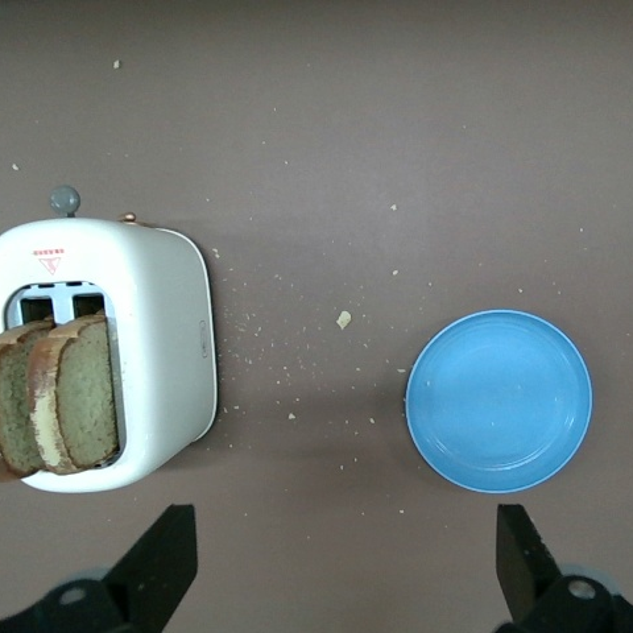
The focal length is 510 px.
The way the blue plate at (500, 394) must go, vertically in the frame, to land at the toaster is up.
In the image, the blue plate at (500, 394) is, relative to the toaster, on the right.
